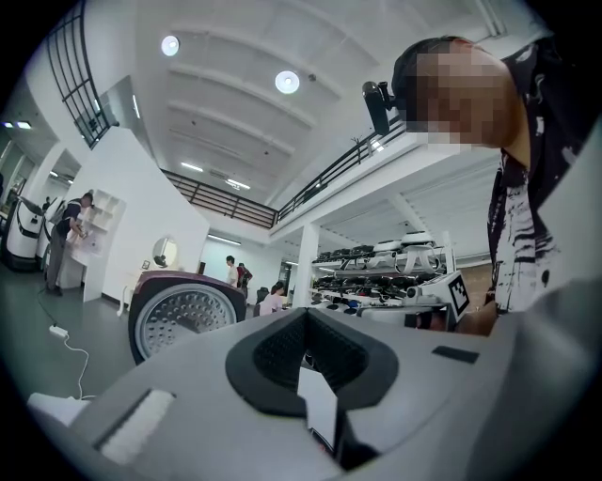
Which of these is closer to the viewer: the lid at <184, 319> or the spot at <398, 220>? lid at <184, 319>
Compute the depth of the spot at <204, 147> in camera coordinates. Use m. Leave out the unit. 5.07
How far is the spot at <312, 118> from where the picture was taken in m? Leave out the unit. 4.05
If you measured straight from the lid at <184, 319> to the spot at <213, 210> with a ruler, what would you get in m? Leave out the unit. 4.78
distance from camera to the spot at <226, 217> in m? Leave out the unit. 4.11
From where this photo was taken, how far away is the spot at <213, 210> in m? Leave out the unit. 4.08
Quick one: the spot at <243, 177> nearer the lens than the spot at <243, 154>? no
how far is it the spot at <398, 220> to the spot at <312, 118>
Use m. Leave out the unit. 4.37
